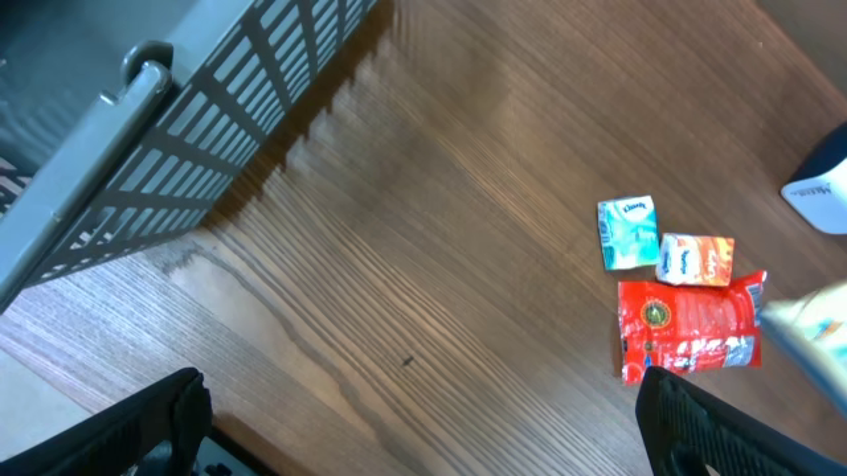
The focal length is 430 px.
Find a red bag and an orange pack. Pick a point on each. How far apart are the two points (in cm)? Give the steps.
Red bag: pixel (690, 325), depth ≈ 44.6 cm
Orange pack: pixel (695, 257), depth ≈ 44.9 cm
Offset in the image plane ≈ 7.2 cm
Depth offset = 44.9 - 44.6 = 0.3 cm
Straight-line distance = sqrt(offset in the image plane^2 + depth offset^2) = sqrt(7.2^2 + 0.3^2) = 7.2 cm
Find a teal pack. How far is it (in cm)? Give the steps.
Location: (627, 213)
Opposite edges: (625, 199), (632, 267)
Size in the image = sqrt((632 - 625)^2 + (267 - 199)^2) = 68 px
Real size ≈ 7.1 cm
Depth = focal length * real size / size in the image = 430 * 7.1 / 68 = 44.9 cm
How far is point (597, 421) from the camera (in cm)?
46.7
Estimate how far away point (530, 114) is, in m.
0.454
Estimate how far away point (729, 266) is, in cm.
45.6
